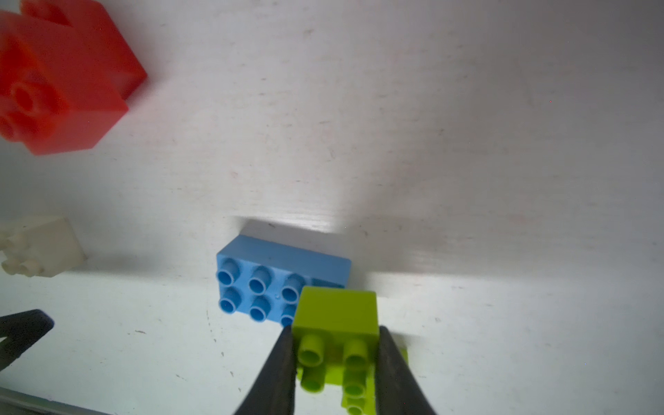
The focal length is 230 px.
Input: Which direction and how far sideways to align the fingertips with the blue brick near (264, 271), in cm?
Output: left by 3.1
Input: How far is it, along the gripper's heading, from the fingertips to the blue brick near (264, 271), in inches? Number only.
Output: 0.7
